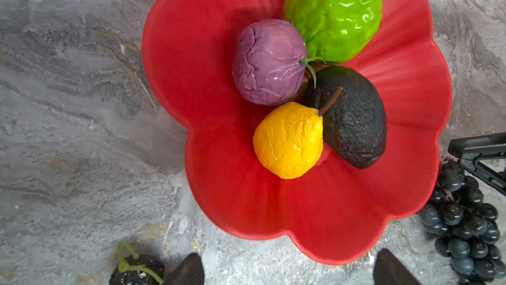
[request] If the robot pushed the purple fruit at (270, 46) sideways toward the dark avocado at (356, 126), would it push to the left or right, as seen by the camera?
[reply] right
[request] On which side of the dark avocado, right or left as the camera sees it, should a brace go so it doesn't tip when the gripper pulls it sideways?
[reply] left
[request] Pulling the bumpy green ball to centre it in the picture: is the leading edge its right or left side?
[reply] left
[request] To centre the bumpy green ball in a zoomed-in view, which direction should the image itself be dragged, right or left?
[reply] left
